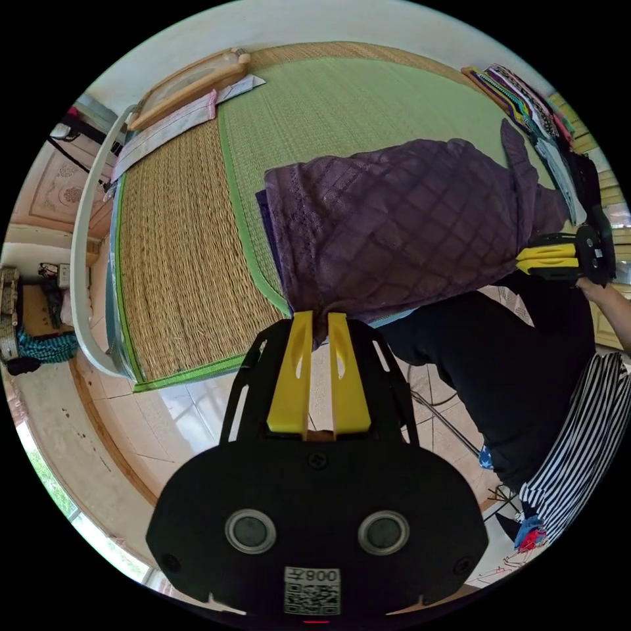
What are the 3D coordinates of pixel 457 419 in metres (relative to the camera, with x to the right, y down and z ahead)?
(1.168, 0.832, 1.169)

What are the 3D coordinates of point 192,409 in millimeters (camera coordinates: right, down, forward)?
(-930, 648, 1073)

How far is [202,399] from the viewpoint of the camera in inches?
42.09

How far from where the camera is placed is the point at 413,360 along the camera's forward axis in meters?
0.422

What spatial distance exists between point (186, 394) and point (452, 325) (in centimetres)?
151.4

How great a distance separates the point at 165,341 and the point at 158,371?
6.8cm

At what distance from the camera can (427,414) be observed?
1.174 metres

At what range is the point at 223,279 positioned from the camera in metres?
0.281

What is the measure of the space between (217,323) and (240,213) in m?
0.193

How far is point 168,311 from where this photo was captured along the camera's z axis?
11.05 inches

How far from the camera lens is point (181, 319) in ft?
0.925

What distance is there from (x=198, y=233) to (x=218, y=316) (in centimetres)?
16.3

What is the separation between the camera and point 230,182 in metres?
0.268

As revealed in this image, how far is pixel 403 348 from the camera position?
433mm

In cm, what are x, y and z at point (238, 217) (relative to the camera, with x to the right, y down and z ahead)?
(-14.0, -17.9, 27.4)

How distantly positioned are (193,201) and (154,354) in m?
0.316

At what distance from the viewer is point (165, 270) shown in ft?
0.912

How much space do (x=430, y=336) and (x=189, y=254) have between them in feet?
1.633
